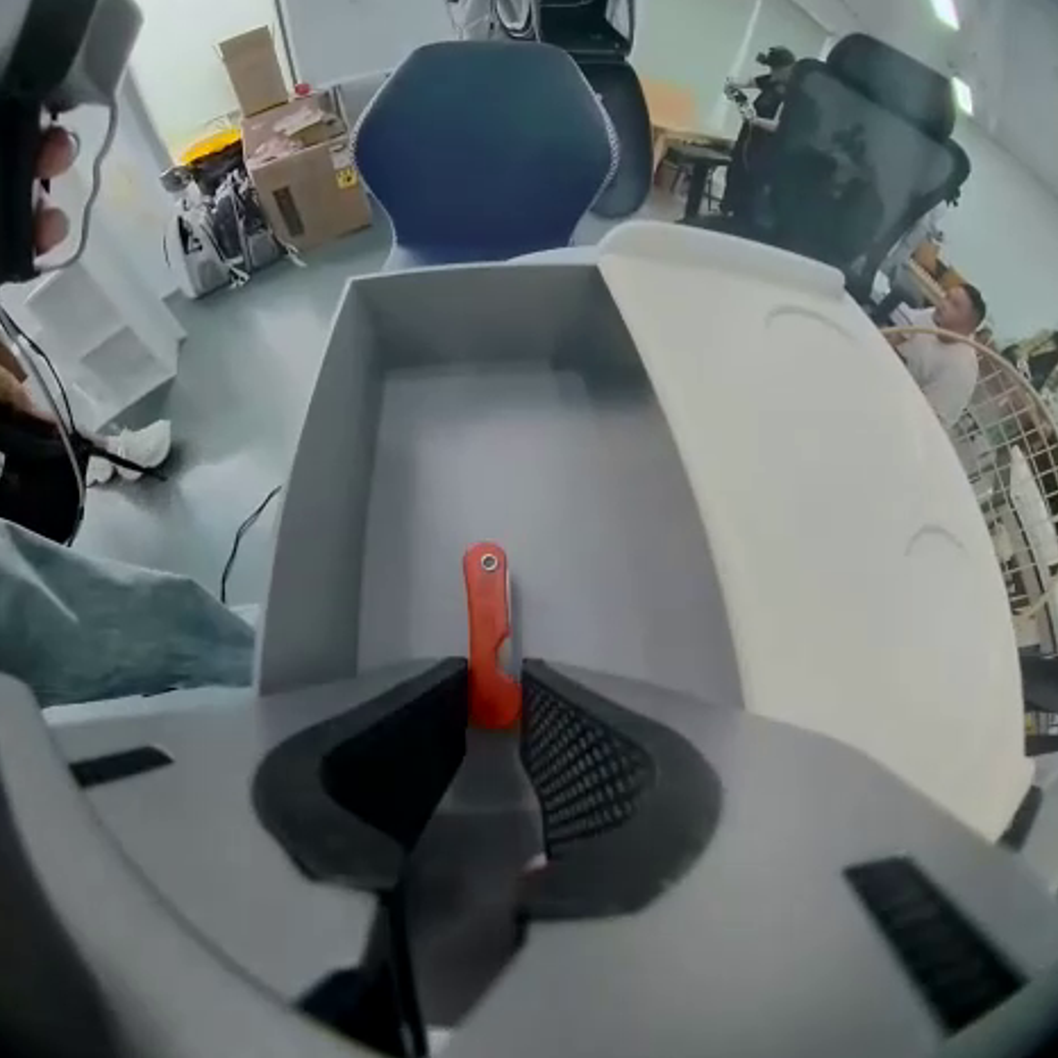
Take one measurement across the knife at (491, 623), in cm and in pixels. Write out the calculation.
Real size ≈ 5.3 cm
Opposite edges: (487, 543), (497, 729)
Size in the image = √((497 - 487)² + (729 - 543)²) = 186 px
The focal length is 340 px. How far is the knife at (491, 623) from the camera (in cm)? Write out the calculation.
Distance = focal length × real size / size in the image = 340 × 5.3 / 186 = 9.7 cm
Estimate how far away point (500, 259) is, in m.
0.624
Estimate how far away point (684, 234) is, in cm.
10.8
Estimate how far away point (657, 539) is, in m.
0.131
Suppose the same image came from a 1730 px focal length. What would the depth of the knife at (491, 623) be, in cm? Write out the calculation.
Distance = focal length × real size / size in the image = 1730 × 5.3 / 186 = 49.3 cm
